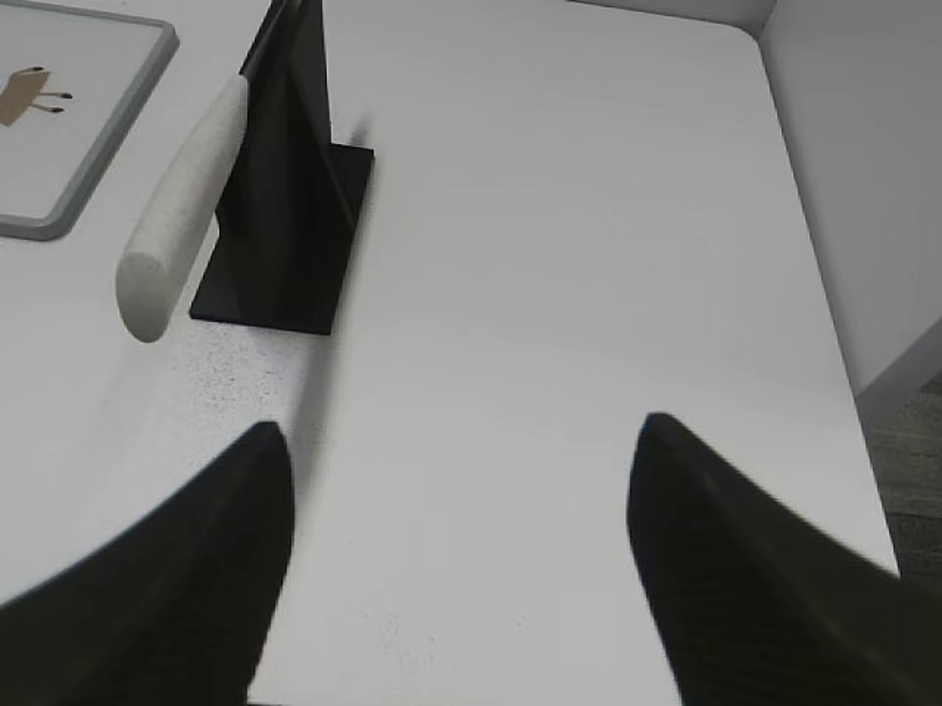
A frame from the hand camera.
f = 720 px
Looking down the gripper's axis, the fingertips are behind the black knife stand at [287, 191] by 29.4 centimeters.
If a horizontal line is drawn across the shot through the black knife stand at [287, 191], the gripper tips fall below it.
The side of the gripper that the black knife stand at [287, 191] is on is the left.
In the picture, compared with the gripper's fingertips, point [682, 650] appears lower.
